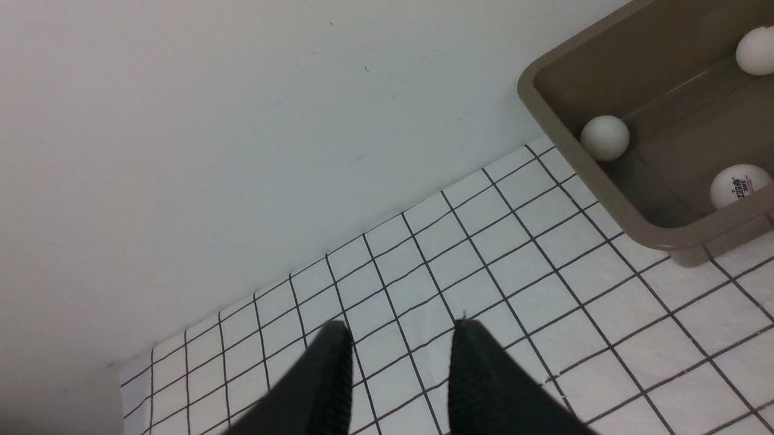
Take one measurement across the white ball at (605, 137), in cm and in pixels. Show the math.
Actual span ≈ 4.0 cm
Endpoints: (590, 121), (622, 154)
Span in the image = sqrt((622 - 590)^2 + (154 - 121)^2) = 46 px
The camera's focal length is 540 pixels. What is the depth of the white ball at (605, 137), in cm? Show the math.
Depth = focal length * actual span / span in the image = 540 * 4.0 / 46 = 47.0 cm
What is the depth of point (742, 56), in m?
0.464
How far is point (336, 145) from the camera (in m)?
0.510
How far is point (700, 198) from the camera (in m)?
0.436
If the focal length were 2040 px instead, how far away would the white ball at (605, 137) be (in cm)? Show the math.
Depth = focal length * actual span / span in the image = 2040 * 4.0 / 46 = 177.4 cm
